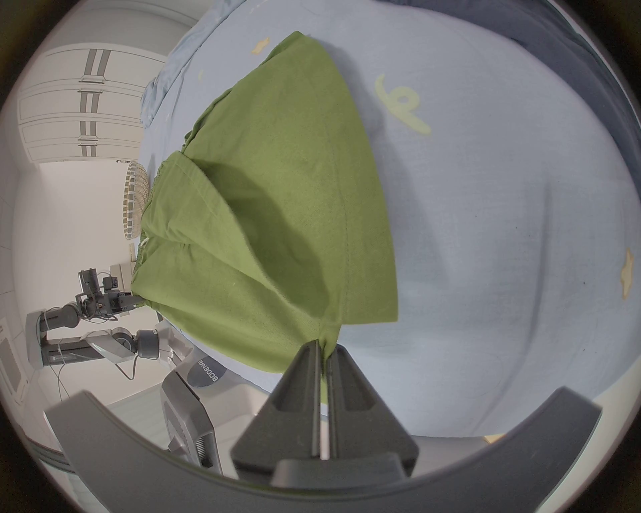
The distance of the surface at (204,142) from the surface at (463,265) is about 9.5 in.
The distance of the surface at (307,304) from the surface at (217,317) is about 4.0 in.
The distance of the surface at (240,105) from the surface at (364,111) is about 4.6 in.
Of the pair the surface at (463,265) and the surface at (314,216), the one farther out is the surface at (314,216).
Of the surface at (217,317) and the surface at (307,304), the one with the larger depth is the surface at (217,317).
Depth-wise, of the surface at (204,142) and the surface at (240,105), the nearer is the surface at (240,105).
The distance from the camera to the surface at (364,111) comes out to 3.5 in.
